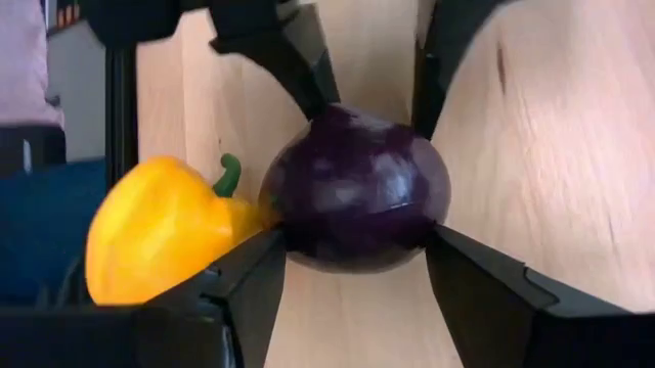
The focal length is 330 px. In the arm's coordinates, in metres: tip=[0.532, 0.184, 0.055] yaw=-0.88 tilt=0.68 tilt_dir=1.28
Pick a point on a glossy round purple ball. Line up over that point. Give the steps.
Glossy round purple ball: pixel (356, 191)
Going straight down, the gripper lands at: (357, 240)
Error right in the picture ≈ 0.010 m
Error up in the picture ≈ 0.011 m
Picture right, in the arm's axes = (cos(yaw), sin(yaw)) = (cos(-0.88), sin(-0.88)) = (0.637, -0.771)
Picture up, in the arm's axes = (-sin(yaw), cos(yaw)) = (0.771, 0.637)
Move = error right · picture right + error up · picture up = 0.010 · (0.637, -0.771) + 0.011 · (0.771, 0.637) = (0.015, -0.001) m
New position = tip + move = (0.532, 0.184) + (0.015, -0.001) = (0.547, 0.183) m
Distance to move = √(0.015² + (-0.001)²) = 0.015 m
Lined up before moving (within 0.02 m)? 0.015 < 0.02, so yes
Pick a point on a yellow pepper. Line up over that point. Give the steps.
Yellow pepper: pixel (163, 230)
Going straight down, the gripper lands at: (357, 240)
Error right in the picture ≈ -0.068 m
Error up in the picture ≈ 0.004 m
Picture right, in the arm's axes = (cos(yaw), sin(yaw)) = (cos(-0.88), sin(-0.88)) = (0.637, -0.771)
Picture up, in the arm's axes = (-sin(yaw), cos(yaw)) = (0.771, 0.637)
Move = error right · picture right + error up · picture up = -0.068 · (0.637, -0.771) + 0.004 · (0.771, 0.637) = (-0.040, 0.055) m
New position = tip + move = (0.532, 0.184) + (-0.040, 0.055) = (0.492, 0.239) m
Distance to move = √((-0.040)² + 0.055²) = 0.068 m
Lined up before moving (within 0.02 m)? 0.068 ≥ 0.02, so no
